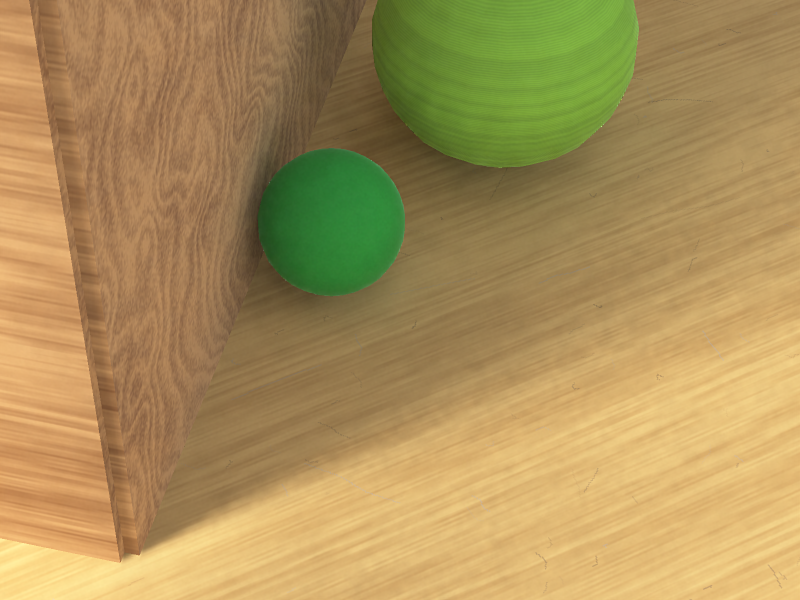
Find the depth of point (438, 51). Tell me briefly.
It's 0.575 m away.
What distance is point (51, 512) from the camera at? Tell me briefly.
0.509 m from the camera.
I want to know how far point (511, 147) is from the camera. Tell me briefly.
Somewhere near 0.589 m.
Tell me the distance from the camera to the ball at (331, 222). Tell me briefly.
0.554 m, roughly.
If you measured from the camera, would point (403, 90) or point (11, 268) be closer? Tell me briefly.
Looks like point (11, 268).
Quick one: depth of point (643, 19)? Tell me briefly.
It's roughly 0.675 m from the lens.
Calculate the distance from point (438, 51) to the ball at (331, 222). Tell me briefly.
I'd say 0.063 m.
